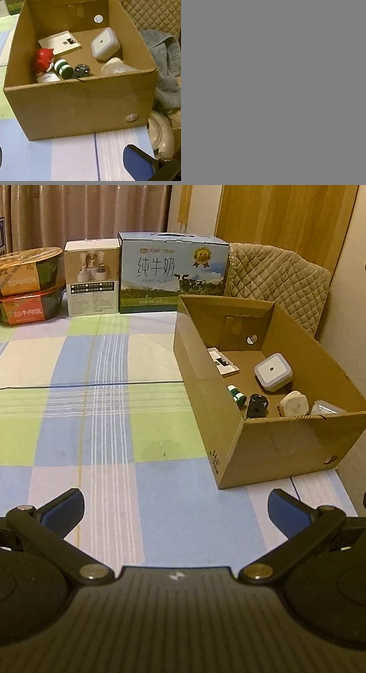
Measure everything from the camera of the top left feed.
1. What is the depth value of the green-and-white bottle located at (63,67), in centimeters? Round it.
45cm
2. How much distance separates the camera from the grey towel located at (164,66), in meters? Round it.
0.78m
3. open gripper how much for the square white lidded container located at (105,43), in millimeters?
69mm
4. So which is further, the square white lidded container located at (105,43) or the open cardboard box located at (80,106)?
the square white lidded container
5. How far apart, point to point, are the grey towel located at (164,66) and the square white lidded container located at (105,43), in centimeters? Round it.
45cm
